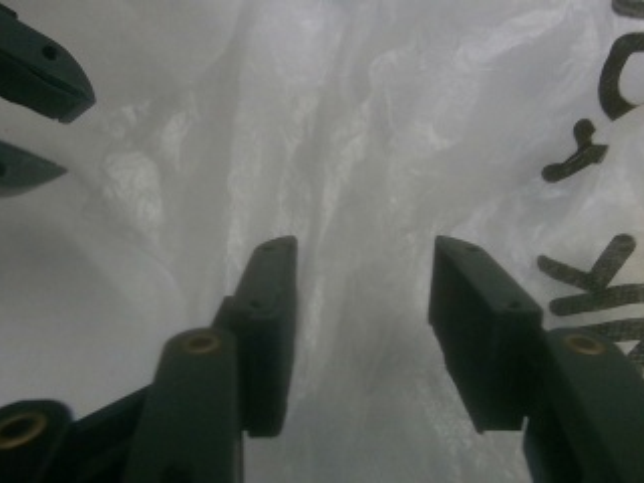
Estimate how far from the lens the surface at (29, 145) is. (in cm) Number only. 13.8
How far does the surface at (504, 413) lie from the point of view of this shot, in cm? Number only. 7.3
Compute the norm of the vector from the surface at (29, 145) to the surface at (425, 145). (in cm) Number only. 12.8
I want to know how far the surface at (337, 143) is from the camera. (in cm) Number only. 14.4
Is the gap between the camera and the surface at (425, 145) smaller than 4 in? no
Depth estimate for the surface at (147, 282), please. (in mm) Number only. 126
